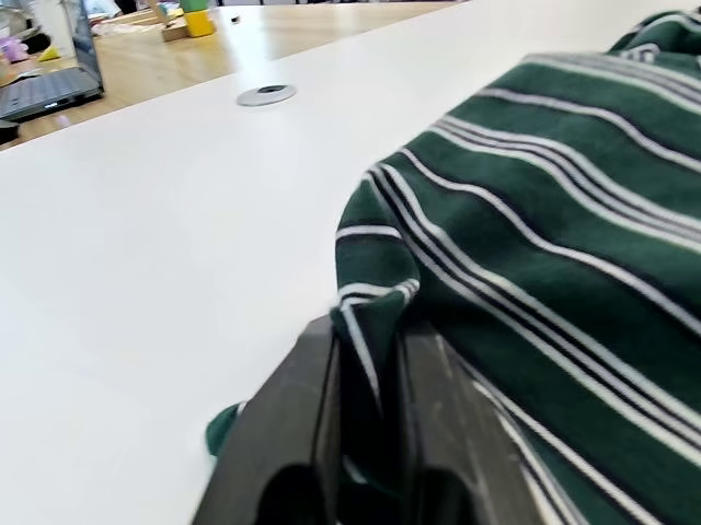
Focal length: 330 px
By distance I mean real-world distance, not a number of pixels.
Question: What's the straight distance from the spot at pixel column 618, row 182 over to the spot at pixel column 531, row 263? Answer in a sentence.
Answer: distance from the spot at pixel column 618, row 182 to the spot at pixel column 531, row 263 is roughly 0.034 m

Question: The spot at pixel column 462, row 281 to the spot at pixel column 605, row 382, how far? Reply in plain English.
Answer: Straight-line distance, the spot at pixel column 462, row 281 to the spot at pixel column 605, row 382: 0.037 m.

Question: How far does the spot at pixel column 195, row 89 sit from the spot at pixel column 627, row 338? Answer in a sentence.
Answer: In the real scene, the spot at pixel column 627, row 338 and the spot at pixel column 195, row 89 are separated by 0.432 m, point to point.

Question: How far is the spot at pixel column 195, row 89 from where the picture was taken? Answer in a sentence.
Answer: Looking through the camera, the spot at pixel column 195, row 89 is about 0.357 m away.

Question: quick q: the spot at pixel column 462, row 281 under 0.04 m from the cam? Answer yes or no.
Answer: no

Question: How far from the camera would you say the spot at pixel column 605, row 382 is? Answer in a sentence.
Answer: The camera is separated from the spot at pixel column 605, row 382 by 0.072 m.

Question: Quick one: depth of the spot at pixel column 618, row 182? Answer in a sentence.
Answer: The depth of the spot at pixel column 618, row 182 is 0.087 m.

